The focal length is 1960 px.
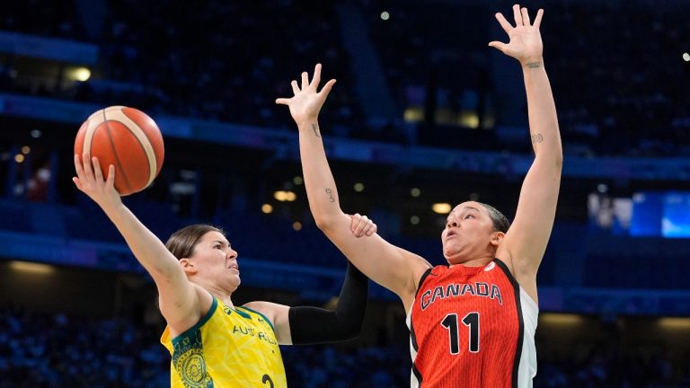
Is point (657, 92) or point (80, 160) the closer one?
point (80, 160)

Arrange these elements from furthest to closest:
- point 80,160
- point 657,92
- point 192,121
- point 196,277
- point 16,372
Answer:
point 657,92 > point 192,121 > point 16,372 > point 196,277 > point 80,160

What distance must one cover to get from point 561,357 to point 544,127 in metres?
46.7

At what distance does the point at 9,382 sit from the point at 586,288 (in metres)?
18.7

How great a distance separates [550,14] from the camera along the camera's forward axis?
6844 cm

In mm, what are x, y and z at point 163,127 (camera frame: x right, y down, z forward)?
(-4623, -1678, 49719)

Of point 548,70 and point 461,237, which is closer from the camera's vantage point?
point 461,237

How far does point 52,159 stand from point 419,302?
154ft

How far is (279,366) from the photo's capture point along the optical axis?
8.77 m

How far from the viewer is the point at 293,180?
5906 cm

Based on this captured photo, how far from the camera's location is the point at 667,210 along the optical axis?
5937 centimetres

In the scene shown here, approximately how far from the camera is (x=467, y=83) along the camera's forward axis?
6600cm

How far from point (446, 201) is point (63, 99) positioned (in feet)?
53.5

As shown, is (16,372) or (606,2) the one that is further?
(606,2)

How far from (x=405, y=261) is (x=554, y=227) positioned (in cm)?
4797

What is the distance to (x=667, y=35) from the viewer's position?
66.4m

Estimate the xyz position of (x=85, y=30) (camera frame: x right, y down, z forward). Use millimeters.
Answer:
(-7662, -4821, 57844)

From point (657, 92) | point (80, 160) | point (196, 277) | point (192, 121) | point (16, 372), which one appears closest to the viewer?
point (80, 160)

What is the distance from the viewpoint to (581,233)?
56312 millimetres

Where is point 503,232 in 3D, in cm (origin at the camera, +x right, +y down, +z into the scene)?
(71, 17, 874)

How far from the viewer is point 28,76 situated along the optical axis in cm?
5697

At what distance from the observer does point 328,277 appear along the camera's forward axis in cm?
5025

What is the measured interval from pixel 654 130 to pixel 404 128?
741 centimetres
